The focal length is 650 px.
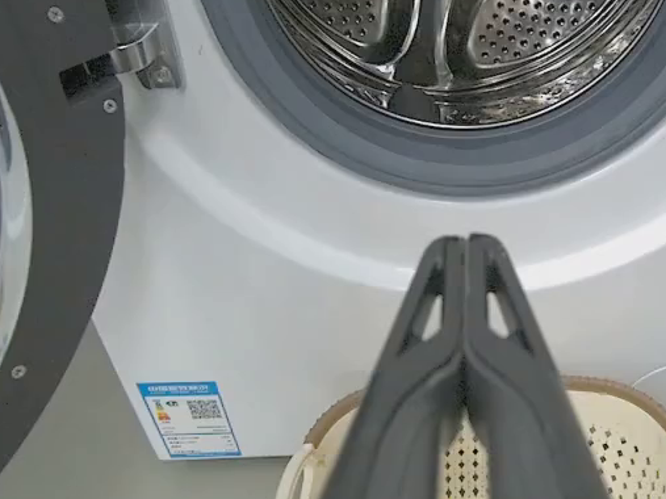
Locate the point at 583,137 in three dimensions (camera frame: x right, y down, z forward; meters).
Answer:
(0.171, -0.077, 0.417)

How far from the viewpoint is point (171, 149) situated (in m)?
0.46

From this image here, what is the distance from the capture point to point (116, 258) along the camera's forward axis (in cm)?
50.9

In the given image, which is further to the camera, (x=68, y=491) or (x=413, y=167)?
(x=68, y=491)

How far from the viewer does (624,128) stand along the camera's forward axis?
1.329ft

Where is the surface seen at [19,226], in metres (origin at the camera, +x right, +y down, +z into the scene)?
(-0.131, -0.010, 0.304)

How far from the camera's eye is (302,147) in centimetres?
45.6

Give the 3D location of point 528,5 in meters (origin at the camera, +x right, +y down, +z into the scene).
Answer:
(0.214, -0.274, 0.680)

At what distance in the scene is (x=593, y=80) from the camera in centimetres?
43.5

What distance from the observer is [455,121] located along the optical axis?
1.587ft

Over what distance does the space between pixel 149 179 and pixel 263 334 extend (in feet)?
0.51

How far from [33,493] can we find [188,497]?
0.515 feet

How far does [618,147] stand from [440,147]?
0.420ft

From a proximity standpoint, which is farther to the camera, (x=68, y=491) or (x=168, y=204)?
(x=68, y=491)

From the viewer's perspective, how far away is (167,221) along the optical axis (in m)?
0.48

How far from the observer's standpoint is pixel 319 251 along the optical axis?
497mm

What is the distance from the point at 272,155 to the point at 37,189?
14.9 cm

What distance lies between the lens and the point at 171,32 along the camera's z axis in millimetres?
415

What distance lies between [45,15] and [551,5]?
0.52 metres

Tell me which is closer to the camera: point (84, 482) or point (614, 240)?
point (614, 240)

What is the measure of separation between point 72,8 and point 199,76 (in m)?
0.09
